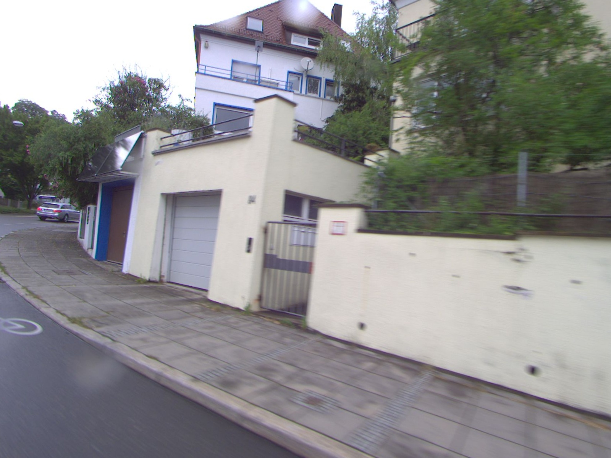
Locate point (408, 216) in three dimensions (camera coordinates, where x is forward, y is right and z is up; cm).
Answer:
(526, 145, 17)

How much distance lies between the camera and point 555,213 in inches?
173

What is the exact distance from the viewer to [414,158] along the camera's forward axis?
6.97 meters

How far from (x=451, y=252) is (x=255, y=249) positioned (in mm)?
3309

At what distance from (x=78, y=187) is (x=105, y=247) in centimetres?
342

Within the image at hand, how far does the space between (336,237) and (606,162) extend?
11.9ft

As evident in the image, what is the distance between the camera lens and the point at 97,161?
12.6 metres

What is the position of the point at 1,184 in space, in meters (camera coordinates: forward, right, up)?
(50.18, -39.01, 5.41)

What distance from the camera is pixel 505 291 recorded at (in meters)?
4.27

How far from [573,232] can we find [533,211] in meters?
0.48

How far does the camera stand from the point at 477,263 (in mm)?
4469

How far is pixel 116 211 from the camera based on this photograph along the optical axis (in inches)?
460

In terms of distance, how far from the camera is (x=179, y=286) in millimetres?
8754

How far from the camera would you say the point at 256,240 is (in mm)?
6593

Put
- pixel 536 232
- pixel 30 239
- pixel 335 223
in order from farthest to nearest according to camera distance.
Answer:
pixel 30 239 → pixel 335 223 → pixel 536 232

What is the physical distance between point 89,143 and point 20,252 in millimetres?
3816

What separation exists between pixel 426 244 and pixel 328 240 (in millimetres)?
1487

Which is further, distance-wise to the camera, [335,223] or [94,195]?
[94,195]

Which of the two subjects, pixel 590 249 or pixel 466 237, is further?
pixel 466 237

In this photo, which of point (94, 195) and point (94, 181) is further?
point (94, 195)

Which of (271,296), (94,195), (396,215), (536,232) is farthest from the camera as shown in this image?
(94,195)

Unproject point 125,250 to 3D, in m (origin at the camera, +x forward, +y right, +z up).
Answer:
(9.76, -4.56, -0.53)

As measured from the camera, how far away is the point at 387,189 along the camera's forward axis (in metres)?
5.79
